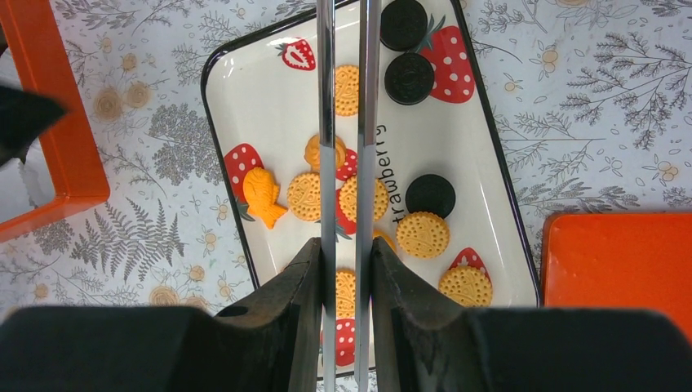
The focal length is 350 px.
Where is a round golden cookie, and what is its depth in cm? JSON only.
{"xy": [421, 229], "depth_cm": 32.1}
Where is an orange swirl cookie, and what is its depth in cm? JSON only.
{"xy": [347, 71], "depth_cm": 34.1}
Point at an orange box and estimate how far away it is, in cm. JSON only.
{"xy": [27, 20], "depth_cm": 37.9}
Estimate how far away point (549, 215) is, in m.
0.324
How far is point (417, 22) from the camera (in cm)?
32.3
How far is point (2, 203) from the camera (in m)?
0.441
